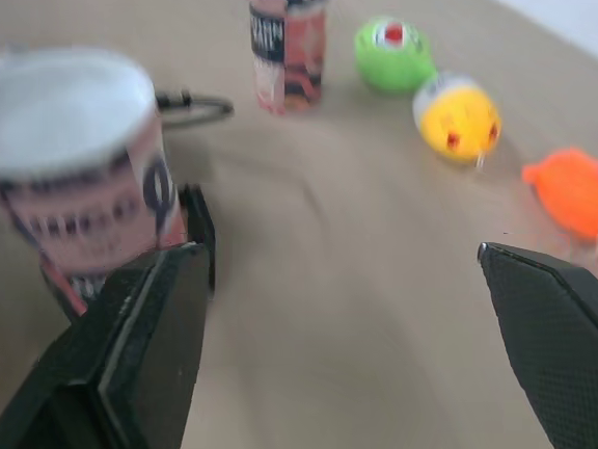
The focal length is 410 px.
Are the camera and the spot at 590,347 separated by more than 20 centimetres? Nope.
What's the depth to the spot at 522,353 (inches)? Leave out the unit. 3.3
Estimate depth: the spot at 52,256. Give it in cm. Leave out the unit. 16.5
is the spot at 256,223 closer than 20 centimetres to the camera Nope.
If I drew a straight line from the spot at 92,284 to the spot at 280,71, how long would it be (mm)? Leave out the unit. 246
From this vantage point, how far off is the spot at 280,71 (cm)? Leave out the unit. 35.2
